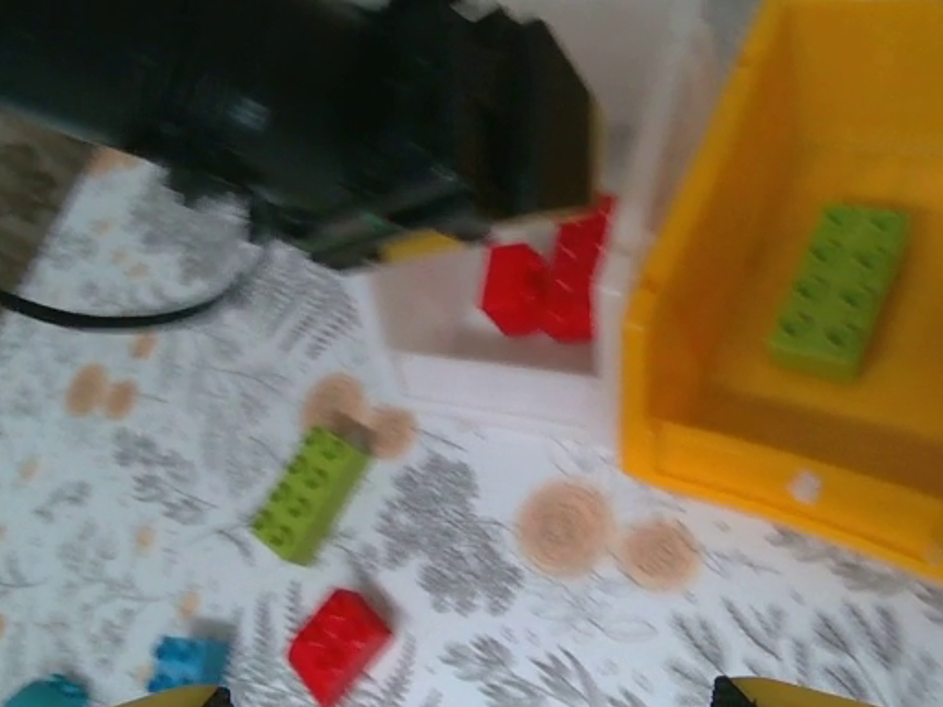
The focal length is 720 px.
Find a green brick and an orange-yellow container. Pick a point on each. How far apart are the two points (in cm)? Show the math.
Green brick: pixel (820, 336), depth ≈ 26.2 cm
Orange-yellow container: pixel (907, 105), depth ≈ 26.5 cm
Gap in the image plane ≈ 9.3 cm
Depth gap = 26.5 - 26.2 = 0.3 cm
Total distance = √(gap in the image plane² + depth gap²) = √(9.3² + 0.3²) = 9.3 cm
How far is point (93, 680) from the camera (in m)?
0.400
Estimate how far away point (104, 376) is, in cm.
48.5
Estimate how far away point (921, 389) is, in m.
0.259
